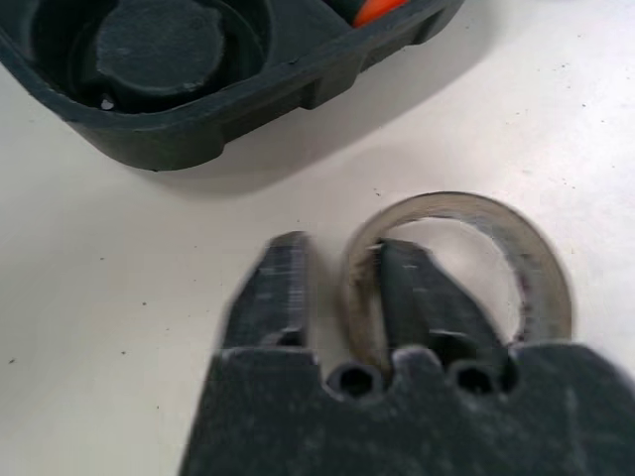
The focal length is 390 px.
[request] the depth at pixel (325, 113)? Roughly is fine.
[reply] 123mm.
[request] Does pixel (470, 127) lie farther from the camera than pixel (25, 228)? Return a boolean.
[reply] True
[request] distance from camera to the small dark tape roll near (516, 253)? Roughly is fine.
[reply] 112mm.
